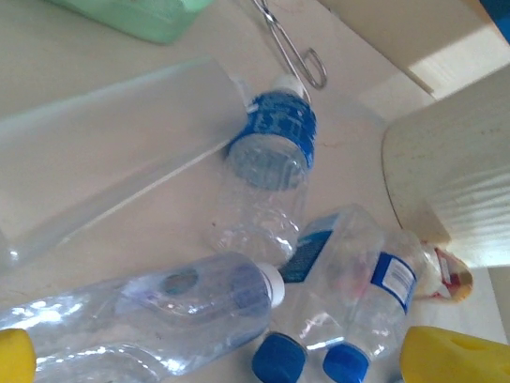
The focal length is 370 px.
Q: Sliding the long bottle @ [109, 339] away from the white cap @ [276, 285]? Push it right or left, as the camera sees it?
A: left
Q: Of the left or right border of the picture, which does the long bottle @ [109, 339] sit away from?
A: right
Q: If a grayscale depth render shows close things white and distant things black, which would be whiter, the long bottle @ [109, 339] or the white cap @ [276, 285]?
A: the long bottle
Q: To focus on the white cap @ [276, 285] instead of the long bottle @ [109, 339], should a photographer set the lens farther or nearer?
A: farther
